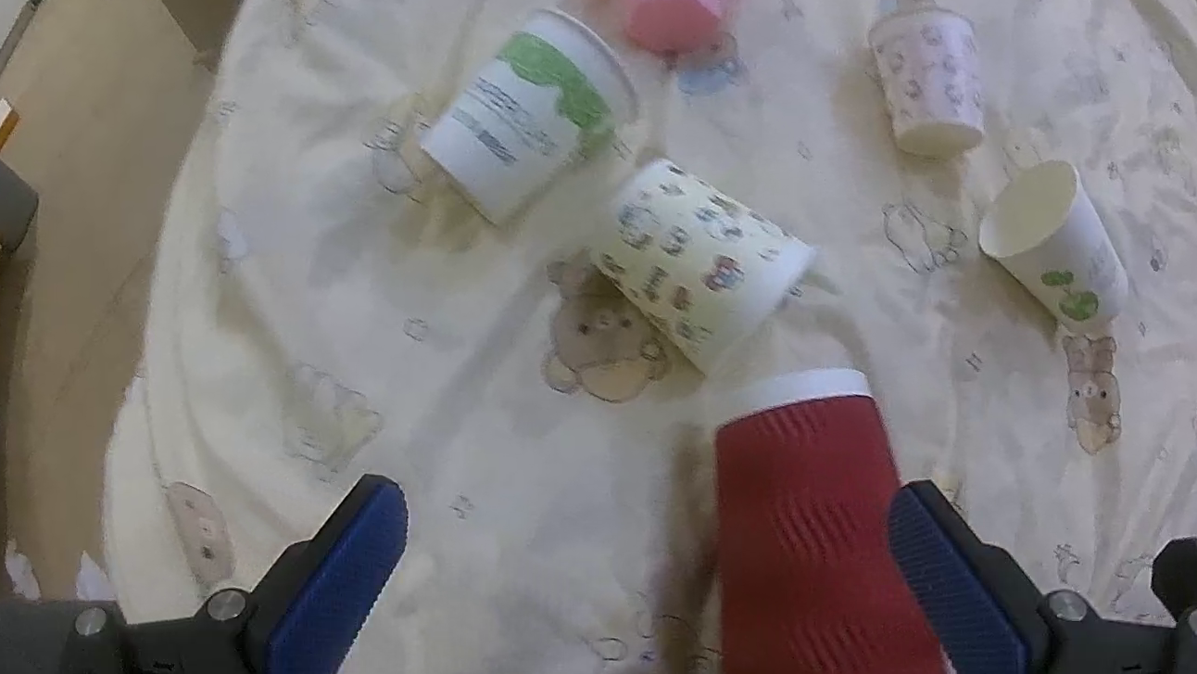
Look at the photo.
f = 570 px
[request] Swinging the camera right or left: which one points it more away from the small printed cup at pixel <930, 82>?
[reply] left
[request] If the picture loses rows of pixels from its top, does the patterned cup at pixel <699, 263> outlast the green-and-white cup at pixel <532, 115>?
[reply] yes
[request] Would the green-and-white cup at pixel <532, 115> have a bigger row number than the patterned cup at pixel <699, 263> in an image array where row 0 is the top?
[reply] no
[request] Pushing a blind up over this picture from the bottom, which disappears first: the small printed cup at pixel <930, 82> or the red ribbed cup at pixel <819, 569>?
[reply] the red ribbed cup
[request] Does a tool sliding straight from the patterned cup at pixel <699, 263> to the small printed cup at pixel <930, 82> move toward the image's right edge?
[reply] yes
